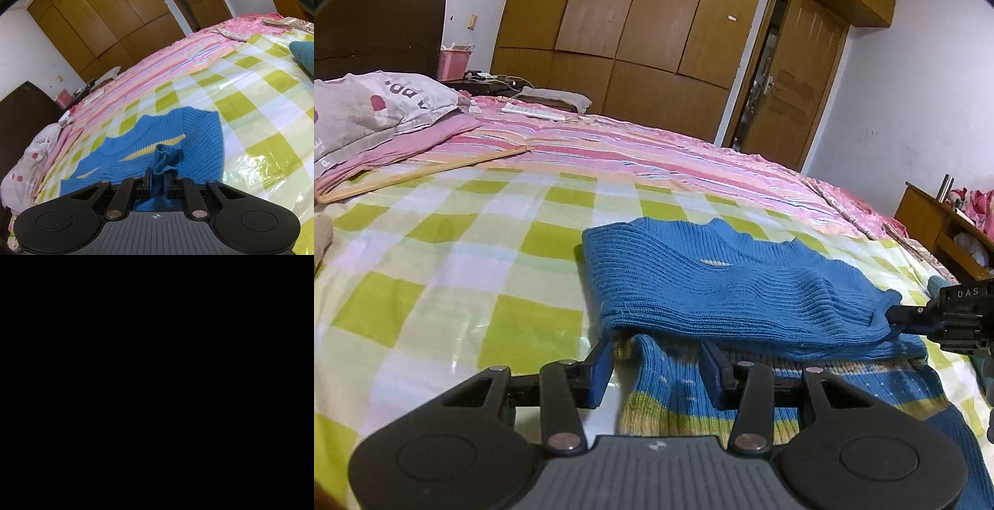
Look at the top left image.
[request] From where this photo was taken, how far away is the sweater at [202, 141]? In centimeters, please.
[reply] 17.6 centimeters
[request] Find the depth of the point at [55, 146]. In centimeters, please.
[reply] 66.1 centimeters
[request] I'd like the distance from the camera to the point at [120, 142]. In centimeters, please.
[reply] 29.6 centimeters
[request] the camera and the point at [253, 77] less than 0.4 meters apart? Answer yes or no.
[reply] Yes
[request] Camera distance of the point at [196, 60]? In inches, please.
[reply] 17.3 inches
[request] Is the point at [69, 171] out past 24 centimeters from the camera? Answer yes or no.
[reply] Yes
